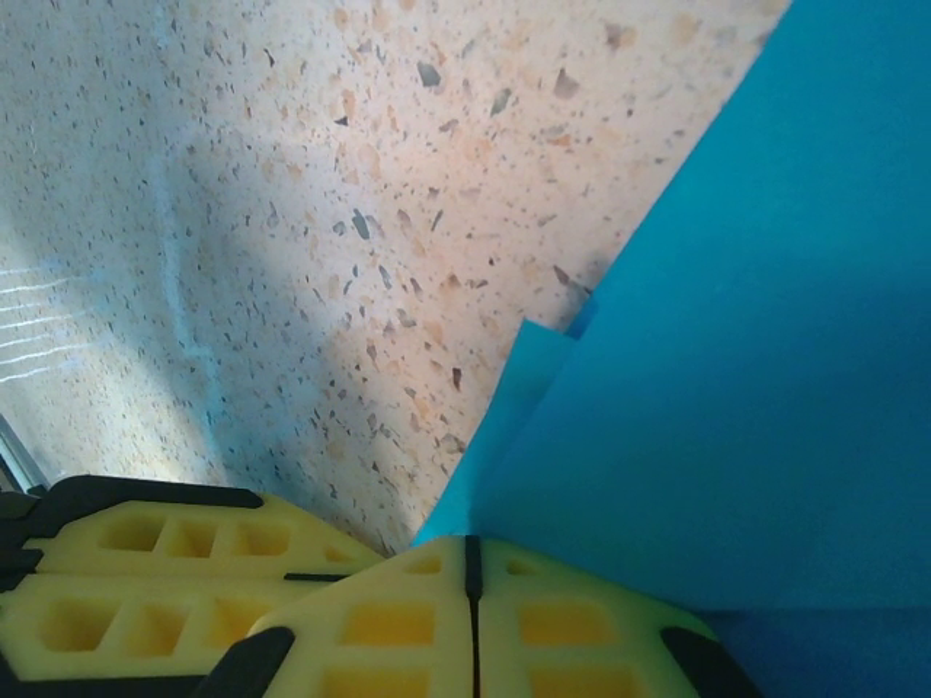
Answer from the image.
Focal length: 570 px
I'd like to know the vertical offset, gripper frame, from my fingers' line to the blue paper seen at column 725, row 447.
Looks like 3.9 cm up.

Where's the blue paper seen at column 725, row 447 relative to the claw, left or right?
Should be right.

